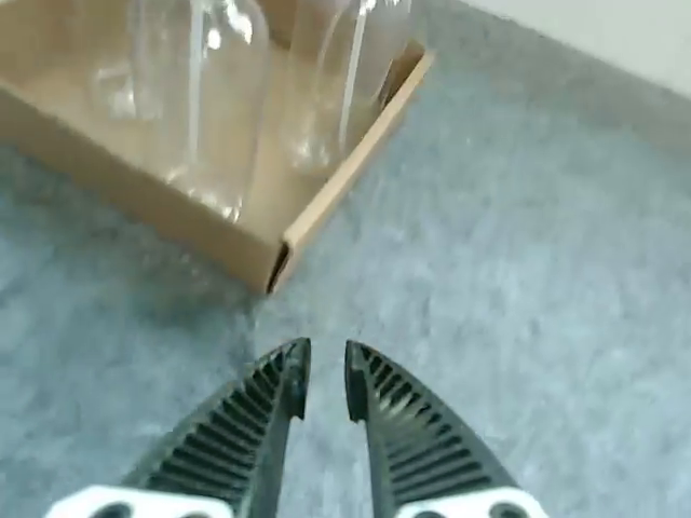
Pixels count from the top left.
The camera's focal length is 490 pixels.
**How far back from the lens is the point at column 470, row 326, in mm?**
About 215mm

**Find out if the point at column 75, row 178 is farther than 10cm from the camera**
Yes

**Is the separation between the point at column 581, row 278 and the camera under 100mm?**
No

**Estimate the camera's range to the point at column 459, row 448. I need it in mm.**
About 87mm

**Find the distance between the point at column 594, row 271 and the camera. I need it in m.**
About 0.257m

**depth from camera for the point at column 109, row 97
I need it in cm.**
About 21.5cm

